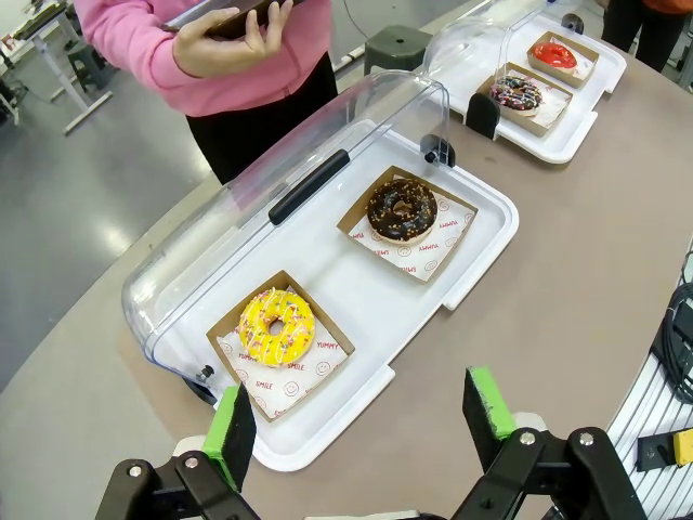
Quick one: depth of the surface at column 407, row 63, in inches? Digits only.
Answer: 59.5
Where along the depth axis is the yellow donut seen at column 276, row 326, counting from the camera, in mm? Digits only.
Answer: 485
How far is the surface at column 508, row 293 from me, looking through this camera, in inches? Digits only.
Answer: 18.6
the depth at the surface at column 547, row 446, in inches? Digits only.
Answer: 3.6
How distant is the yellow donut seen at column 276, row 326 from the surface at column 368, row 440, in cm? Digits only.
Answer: 18.0
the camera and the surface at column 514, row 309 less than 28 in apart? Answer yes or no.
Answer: yes
